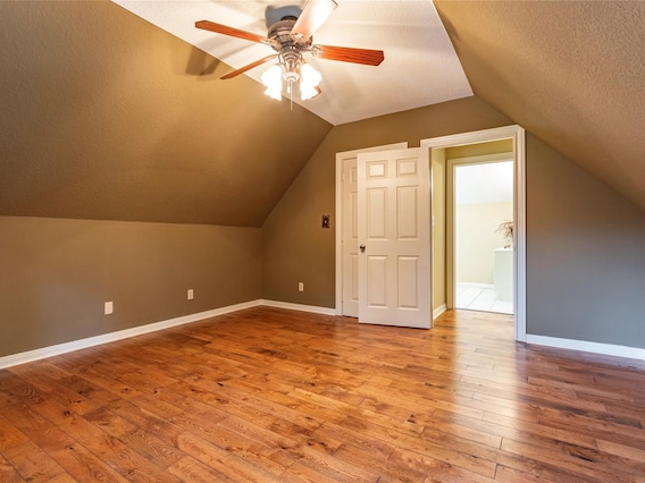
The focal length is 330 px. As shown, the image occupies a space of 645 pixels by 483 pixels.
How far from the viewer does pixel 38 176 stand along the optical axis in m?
2.59

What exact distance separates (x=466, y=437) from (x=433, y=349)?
143cm

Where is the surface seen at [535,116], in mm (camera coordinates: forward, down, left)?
(2795, -1035, -1751)

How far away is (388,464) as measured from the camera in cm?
156

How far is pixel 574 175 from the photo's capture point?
127 inches

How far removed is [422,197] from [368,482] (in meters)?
3.06

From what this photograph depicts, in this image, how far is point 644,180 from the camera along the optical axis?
229cm

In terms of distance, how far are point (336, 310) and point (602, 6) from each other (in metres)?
3.90

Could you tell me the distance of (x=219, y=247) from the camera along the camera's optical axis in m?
4.63

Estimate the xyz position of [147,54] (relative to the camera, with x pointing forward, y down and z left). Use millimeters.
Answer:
(2393, -1369, 1288)

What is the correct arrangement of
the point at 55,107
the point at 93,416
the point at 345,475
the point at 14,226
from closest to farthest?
the point at 345,475
the point at 93,416
the point at 55,107
the point at 14,226

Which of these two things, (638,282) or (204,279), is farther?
(204,279)

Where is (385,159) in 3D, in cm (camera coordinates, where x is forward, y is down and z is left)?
(407, -100, -76)

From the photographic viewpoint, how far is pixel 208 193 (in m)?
4.01

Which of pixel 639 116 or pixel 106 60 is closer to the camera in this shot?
pixel 639 116

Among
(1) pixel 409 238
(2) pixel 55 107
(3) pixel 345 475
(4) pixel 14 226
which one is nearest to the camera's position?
(3) pixel 345 475

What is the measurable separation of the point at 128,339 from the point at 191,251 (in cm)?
127

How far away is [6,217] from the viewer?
2.71 meters

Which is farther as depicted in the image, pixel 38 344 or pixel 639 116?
pixel 38 344

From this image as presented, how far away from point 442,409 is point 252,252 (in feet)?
12.1

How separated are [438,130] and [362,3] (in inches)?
81.4

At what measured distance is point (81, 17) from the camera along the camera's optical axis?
198cm

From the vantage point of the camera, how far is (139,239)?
3684 mm
